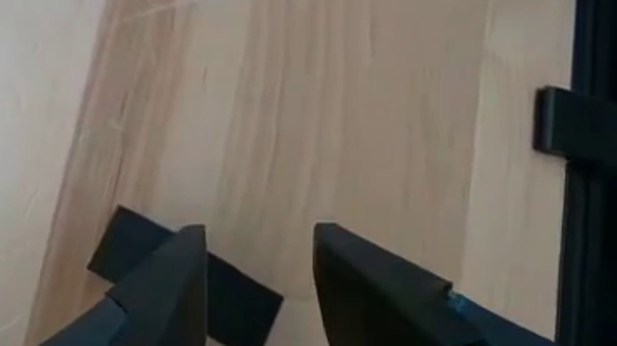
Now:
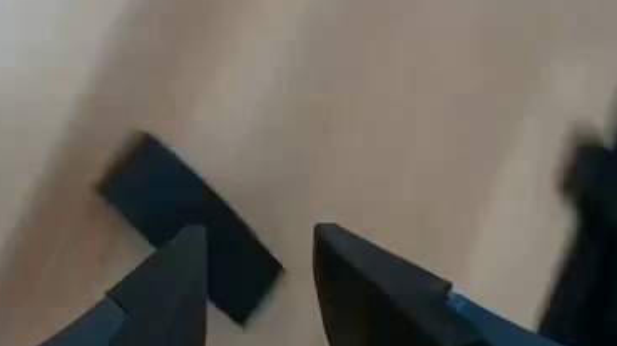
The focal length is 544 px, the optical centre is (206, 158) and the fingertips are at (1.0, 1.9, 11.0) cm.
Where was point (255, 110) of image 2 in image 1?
[217, 162]
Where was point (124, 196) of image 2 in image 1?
[113, 269]
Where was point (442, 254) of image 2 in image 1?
[436, 263]
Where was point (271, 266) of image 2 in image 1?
[272, 301]
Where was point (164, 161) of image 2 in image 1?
[140, 226]
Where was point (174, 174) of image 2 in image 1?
[153, 239]
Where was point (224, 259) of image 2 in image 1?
[223, 298]
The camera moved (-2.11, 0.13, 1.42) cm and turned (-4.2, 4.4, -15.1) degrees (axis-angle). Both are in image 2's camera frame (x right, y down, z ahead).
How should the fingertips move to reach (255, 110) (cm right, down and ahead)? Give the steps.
Match in image 1: (217, 162)
Lens distortion: small
Corrected for the turn = (217, 162) rotated by (4.2, -4.4, 15.1) degrees = (179, 120)
Disparity in x = 179 - 255 = -76 px
Pixels from centre = 179 - 206 = -27 px
Depth = (focal length × move right - pixels from centre × move ahead) / disparity = (544 × (-2.11) - (-27) × 1.42) / (-76) = (-1147.84 - (-38.34)) / (-76) = -1109.5 / (-76) = 14.6 cm
Right of the camera = (x - centre x) × depth / focal length = (255 - 206) × 14.6 / 544 = 1.3 cm
Down from the camera = (y - centre y) × depth / focal length = (110 - 158) × 14.6 / 544 = -1.3 cm
From the fingertips = (right, down, depth) - fingertips = (1.3, -1.3, 14.6) - (1.0, 1.9, 11.0) = (0.3, -3.2, 3.6) cm
Between the fingers? no
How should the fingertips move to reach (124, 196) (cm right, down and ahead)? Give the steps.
Match in image 1: (113, 269)
Lens distortion: small
Corrected for the turn = (113, 269) rotated by (4.2, -4.4, 15.1) degrees = (50, 196)
Disparity in x = 50 - 124 = -74 px
Pixels from centre = 50 - 206 = -156 px
Depth = (focal length × move right - pixels from centre × move ahead) / disparity = (544 × (-2.11) - (-156) × 1.42) / (-74) = (-1147.84 - (-221.52)) / (-74) = -926.32 / (-74) = 12.5 cm
Right of the camera = (x - centre x) × depth / focal length = (124 - 206) × 12.5 / 544 = -1.9 cm
Down from the camera = (y - centre y) × depth / focal length = (196 - 158) × 12.5 / 544 = 0.9 cm
From the fingertips = (right, down, depth) - fingertips = (-1.9, 0.9, 12.5) - (1.0, 1.9, 11.0) = (-2.9, -1.0, 1.5) cm
Between the fingers? no
